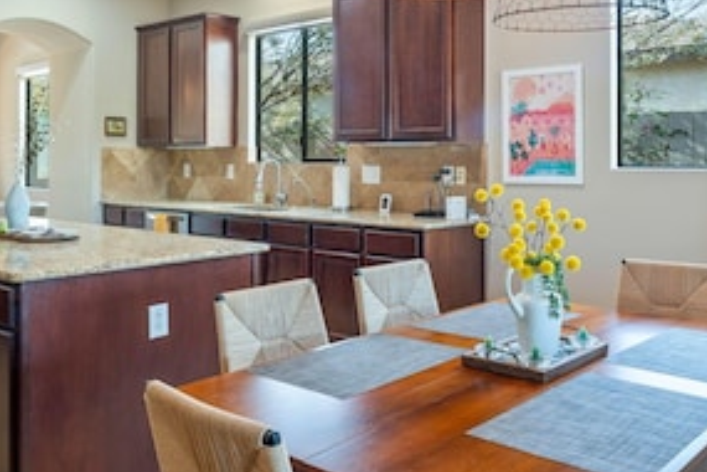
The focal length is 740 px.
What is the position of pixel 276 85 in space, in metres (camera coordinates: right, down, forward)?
(-0.63, -1.29, 6.30)

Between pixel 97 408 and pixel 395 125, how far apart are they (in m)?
2.59

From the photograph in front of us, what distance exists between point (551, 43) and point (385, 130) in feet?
4.15

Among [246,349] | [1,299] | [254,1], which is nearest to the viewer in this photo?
[246,349]

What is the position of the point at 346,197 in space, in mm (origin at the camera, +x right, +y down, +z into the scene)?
(-33, -299, 5449)

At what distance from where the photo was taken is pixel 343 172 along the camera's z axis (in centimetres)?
544

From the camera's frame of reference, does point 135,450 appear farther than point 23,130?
No

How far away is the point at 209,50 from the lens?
20.3 ft

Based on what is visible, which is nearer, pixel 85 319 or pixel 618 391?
pixel 618 391

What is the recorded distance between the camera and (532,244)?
216 centimetres

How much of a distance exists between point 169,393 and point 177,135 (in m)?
5.44

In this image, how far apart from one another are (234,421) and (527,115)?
3.44m

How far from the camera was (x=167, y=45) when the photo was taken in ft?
21.6

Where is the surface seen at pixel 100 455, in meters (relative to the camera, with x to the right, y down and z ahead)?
(-0.91, 0.79, 2.99)

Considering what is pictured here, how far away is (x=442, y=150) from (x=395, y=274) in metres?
2.35

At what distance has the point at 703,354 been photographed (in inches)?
79.5

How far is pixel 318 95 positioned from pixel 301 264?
1.62m

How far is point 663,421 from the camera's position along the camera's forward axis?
5.07 ft

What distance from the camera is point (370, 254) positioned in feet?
14.9

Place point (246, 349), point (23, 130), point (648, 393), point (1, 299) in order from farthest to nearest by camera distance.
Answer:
point (23, 130) → point (1, 299) → point (246, 349) → point (648, 393)

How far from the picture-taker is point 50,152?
7096 millimetres

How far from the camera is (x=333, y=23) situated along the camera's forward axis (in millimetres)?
5242

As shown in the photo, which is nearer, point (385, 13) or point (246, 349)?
point (246, 349)
